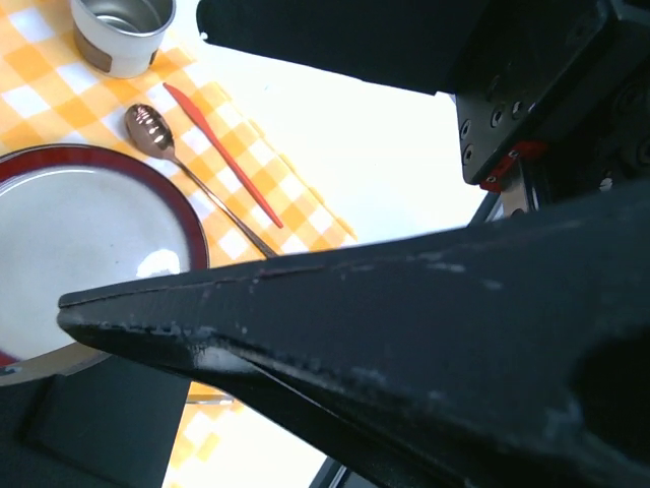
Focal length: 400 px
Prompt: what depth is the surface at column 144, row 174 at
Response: Depth: 0.365 m.

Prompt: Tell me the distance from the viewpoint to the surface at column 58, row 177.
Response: Its depth is about 0.334 m.

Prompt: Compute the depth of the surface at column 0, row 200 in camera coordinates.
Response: Its depth is about 0.310 m.

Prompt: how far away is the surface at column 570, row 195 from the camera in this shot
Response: Depth: 0.097 m.

